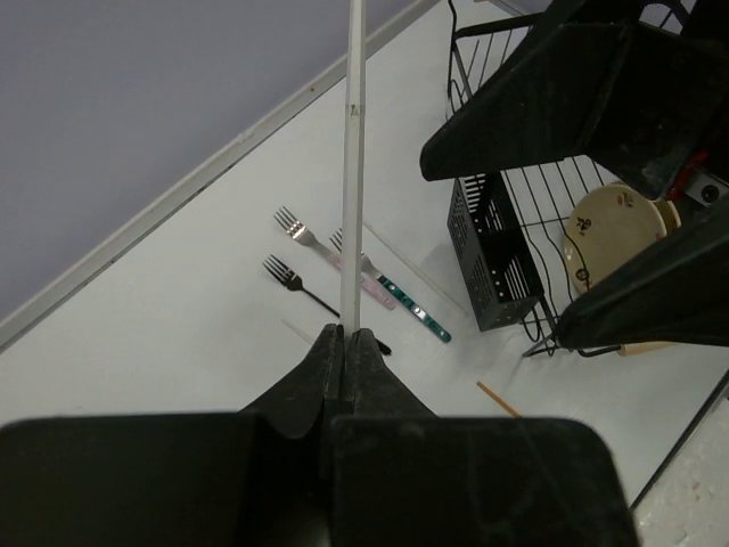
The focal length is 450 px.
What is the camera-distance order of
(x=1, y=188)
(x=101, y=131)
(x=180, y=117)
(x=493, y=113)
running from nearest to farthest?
(x=493, y=113)
(x=1, y=188)
(x=101, y=131)
(x=180, y=117)

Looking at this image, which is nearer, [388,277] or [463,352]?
[463,352]

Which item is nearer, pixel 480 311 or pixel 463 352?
pixel 480 311

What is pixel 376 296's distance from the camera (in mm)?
604

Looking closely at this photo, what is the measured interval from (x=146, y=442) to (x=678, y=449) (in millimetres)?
661

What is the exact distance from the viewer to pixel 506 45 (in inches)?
27.66

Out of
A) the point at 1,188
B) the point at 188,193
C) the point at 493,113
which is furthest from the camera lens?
the point at 188,193

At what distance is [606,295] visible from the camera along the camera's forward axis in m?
0.10

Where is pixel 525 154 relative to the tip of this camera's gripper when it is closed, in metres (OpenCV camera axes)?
(0.068, -0.065, 0.024)

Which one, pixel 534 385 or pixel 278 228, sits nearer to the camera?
pixel 534 385

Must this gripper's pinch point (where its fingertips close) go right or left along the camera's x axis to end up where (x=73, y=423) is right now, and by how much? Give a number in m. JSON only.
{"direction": "left", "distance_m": 0.017}

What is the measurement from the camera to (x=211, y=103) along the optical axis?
635 millimetres

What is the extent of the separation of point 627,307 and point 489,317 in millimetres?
391

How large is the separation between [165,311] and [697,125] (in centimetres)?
60.9

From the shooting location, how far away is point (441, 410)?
55.5 centimetres

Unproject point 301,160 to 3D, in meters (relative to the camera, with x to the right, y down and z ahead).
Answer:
(-0.103, -0.185, 0.687)

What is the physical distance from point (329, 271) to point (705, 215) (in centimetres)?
54.1

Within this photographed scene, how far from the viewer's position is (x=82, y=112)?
0.51m

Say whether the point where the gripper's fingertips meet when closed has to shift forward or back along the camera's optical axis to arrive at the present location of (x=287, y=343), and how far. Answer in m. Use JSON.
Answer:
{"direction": "forward", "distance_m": 0.439}

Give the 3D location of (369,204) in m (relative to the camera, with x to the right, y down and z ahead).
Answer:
(0.003, -0.111, 0.657)

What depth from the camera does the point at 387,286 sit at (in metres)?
0.60

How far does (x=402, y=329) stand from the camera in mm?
591

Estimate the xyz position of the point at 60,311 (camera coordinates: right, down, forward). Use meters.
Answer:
(-0.425, 0.044, 0.611)

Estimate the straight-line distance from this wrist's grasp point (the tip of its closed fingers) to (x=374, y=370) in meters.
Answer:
0.05

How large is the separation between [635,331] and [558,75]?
0.311ft

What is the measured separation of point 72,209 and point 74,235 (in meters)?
0.05

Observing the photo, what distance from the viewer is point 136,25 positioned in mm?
486
